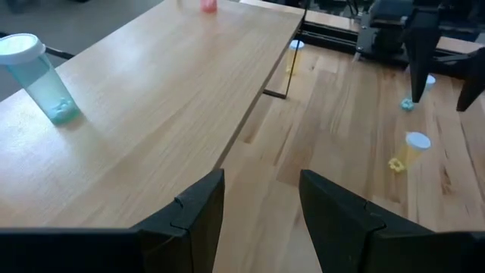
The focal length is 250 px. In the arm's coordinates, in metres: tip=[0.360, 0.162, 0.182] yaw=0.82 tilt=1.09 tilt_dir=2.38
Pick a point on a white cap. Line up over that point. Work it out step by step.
White cap: pixel (23, 48)
Where the gripper would land: (259, 227)
Offset right in the picture: about -0.153 m
Offset up in the picture: about 0.087 m
Picture right, in the arm's axes = (cos(yaw), sin(yaw)) = (cos(0.82), sin(0.82)) = (0.682, 0.731)
Picture up, in the arm's axes = (-sin(yaw), cos(yaw)) = (-0.731, 0.682)
Move = offset right * picture right + offset up * picture up = -0.153 * (0.682, 0.731) + 0.087 * (-0.731, 0.682) = (-0.168, -0.053) m
New position = tip + move = (0.360, 0.162) + (-0.168, -0.053) = (0.192, 0.109) m
Length of the move = sqrt((-0.168)^2 + (-0.053)^2) = 0.176 m
Already lined up (within 0.02 m)? 0.176 >= 0.02, so no
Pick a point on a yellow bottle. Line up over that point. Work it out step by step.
Yellow bottle: pixel (417, 144)
Where the gripper would land: (259, 227)
Offset right in the picture: about 0.208 m
Offset up in the picture: about 0.141 m
Picture right, in the arm's axes = (cos(yaw), sin(yaw)) = (cos(0.82), sin(0.82)) = (0.682, 0.731)
Picture up, in the arm's axes = (-sin(yaw), cos(yaw)) = (-0.731, 0.682)
Move = offset right * picture right + offset up * picture up = 0.208 * (0.682, 0.731) + 0.141 * (-0.731, 0.682) = (0.039, 0.248) m
New position = tip + move = (0.360, 0.162) + (0.039, 0.248) = (0.399, 0.410) m
Length of the move = sqrt(0.039^2 + 0.248^2) = 0.251 m
Already lined up (within 0.02 m)? 0.251 >= 0.02, so no
